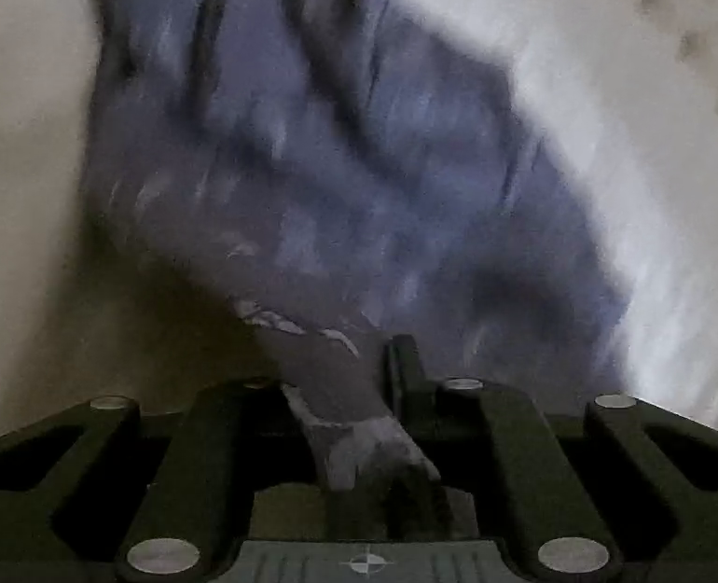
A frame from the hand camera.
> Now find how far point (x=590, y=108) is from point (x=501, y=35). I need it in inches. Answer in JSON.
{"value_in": 6.8}
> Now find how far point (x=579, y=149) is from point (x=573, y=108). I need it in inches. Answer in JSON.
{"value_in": 3.7}
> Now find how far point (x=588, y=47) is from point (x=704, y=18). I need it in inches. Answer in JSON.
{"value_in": 23.0}
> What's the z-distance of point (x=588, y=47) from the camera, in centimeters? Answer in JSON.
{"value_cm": 97.4}
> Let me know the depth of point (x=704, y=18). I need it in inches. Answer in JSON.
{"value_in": 51.9}
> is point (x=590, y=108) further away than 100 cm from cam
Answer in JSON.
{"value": false}
